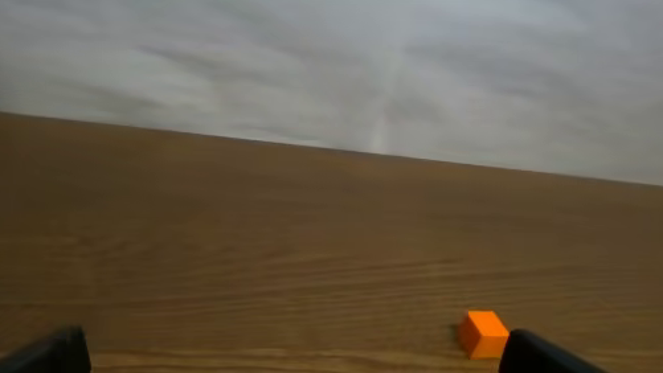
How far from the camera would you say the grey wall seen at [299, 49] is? About 588mm.
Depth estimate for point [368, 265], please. About 430mm.
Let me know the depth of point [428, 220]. About 542mm.
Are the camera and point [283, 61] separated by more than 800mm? No.
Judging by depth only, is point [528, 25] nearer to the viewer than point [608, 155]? Yes.
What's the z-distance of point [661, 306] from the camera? About 490mm.
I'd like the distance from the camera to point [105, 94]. About 554mm.
